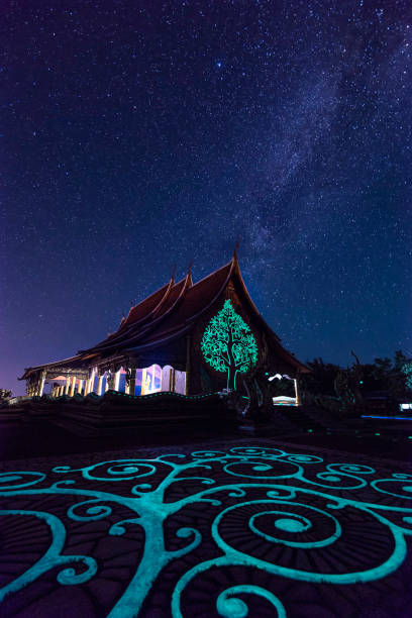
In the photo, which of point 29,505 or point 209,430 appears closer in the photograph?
point 29,505

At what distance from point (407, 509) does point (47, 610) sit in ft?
7.93

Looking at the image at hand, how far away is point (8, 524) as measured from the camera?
5.94 feet

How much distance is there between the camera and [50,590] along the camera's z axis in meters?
1.18

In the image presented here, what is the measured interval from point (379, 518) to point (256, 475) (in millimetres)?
1276

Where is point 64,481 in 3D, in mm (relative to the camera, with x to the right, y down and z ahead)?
(-1414, 1716, 2752)

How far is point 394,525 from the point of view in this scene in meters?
1.84

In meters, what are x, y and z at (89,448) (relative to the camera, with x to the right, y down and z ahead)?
(-1.94, 2.33, 4.60)

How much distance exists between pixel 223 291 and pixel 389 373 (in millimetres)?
29337

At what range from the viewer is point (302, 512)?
78.8 inches

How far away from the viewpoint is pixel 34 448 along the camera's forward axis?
458 centimetres

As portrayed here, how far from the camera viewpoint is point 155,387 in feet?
56.0

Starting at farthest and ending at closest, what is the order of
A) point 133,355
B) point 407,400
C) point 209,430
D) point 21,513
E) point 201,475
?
1. point 407,400
2. point 133,355
3. point 209,430
4. point 201,475
5. point 21,513

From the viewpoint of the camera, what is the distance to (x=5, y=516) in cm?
193

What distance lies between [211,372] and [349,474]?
29.4ft

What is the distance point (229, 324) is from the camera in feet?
43.7

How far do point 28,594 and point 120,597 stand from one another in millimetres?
386

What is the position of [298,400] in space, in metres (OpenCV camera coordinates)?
(4.61, 4.56, 13.77)

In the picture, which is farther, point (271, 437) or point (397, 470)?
point (271, 437)

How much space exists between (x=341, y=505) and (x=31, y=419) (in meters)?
12.1

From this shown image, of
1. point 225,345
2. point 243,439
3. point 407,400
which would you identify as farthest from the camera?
point 407,400

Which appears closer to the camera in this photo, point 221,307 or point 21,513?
point 21,513

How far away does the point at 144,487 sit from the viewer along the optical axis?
8.37ft
